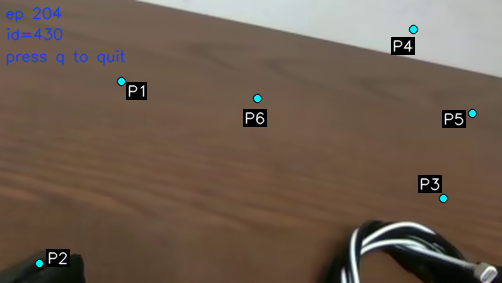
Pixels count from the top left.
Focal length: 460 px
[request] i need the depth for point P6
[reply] 451 millimetres
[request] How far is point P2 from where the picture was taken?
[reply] 89 millimetres
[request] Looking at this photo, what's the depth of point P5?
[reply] 517 millimetres
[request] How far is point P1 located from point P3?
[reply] 302 millimetres
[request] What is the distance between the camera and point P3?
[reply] 385 millimetres
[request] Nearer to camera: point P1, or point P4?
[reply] Point P1
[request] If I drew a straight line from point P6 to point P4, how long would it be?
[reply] 263 millimetres
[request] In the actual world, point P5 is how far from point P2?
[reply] 524 millimetres
